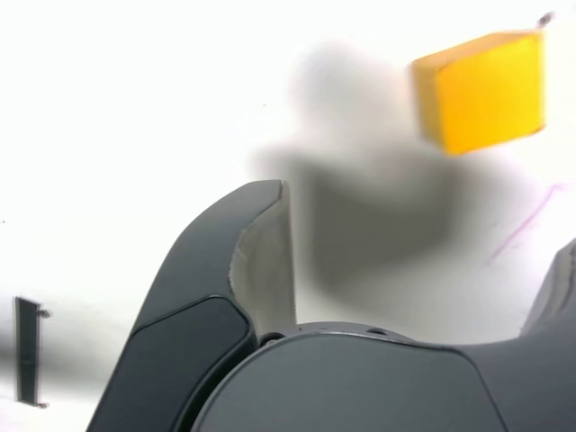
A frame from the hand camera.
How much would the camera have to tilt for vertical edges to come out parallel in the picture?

About 62 degrees.

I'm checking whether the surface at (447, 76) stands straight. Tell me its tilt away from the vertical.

About 80 degrees.

